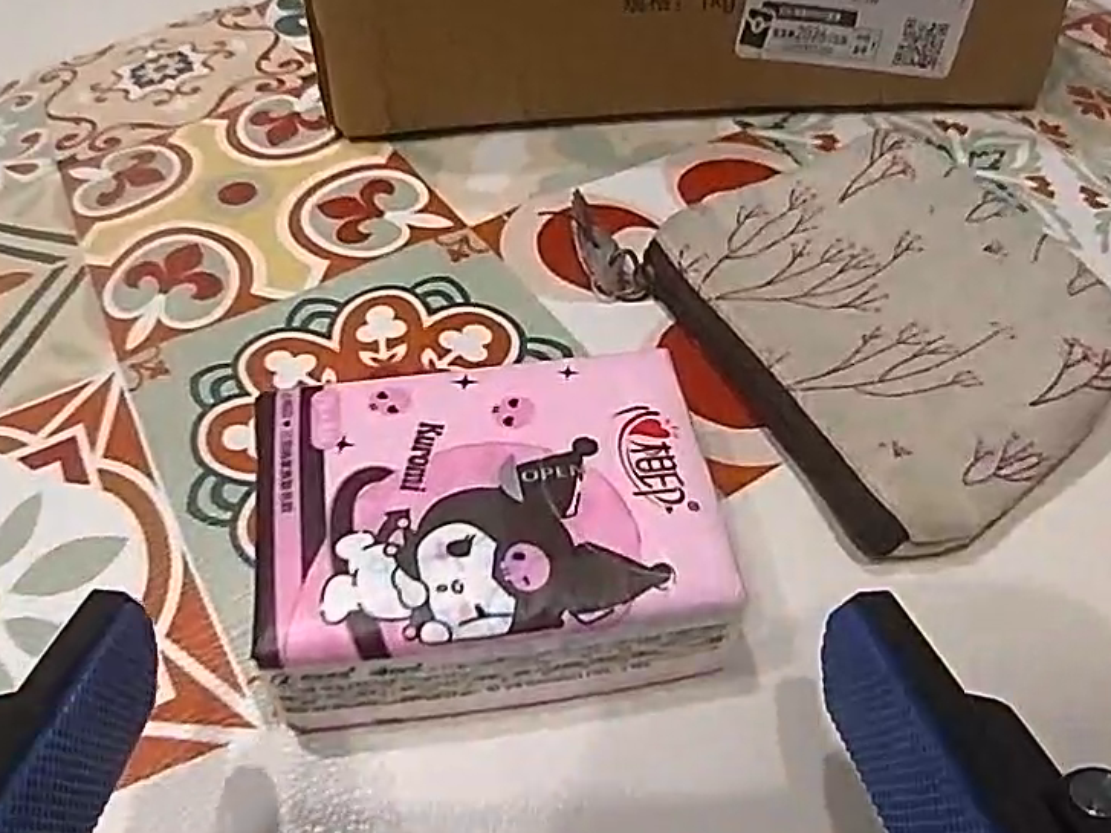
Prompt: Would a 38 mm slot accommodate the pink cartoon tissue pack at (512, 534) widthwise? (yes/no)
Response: No.

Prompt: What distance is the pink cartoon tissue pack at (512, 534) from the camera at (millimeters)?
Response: 133 mm.

